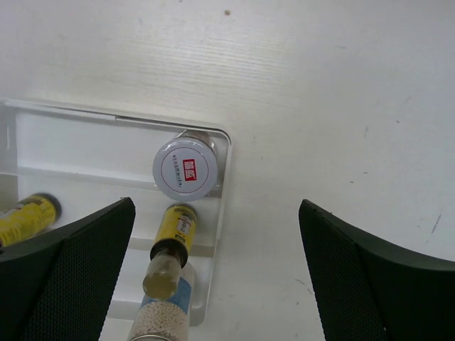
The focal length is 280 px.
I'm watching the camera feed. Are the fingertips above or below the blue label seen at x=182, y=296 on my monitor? Above.
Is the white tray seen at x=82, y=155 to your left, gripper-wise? Yes.
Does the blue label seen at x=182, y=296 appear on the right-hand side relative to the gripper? No.
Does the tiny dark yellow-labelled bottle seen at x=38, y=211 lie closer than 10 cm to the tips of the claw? No.
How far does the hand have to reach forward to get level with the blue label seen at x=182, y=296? 0.010 m.
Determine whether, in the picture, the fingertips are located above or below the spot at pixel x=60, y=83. Below.
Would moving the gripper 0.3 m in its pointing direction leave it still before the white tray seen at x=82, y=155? No.
